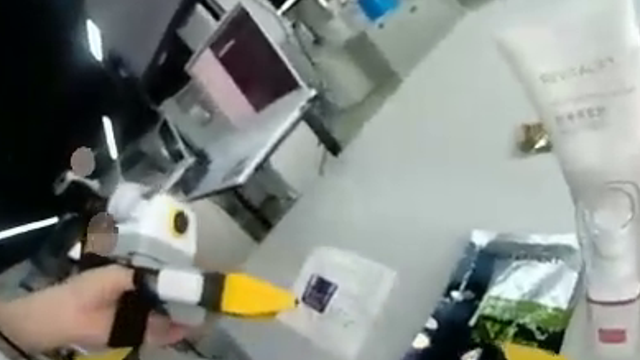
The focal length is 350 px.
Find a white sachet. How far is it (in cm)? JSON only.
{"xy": [339, 300], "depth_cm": 21.7}
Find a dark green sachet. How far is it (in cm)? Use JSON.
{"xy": [489, 323], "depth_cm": 21.6}
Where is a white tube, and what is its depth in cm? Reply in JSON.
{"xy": [594, 152], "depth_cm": 10.4}
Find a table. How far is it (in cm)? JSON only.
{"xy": [448, 160], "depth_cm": 42.7}
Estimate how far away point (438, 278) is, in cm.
29.1
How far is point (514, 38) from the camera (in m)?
0.104
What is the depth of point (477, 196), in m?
0.335
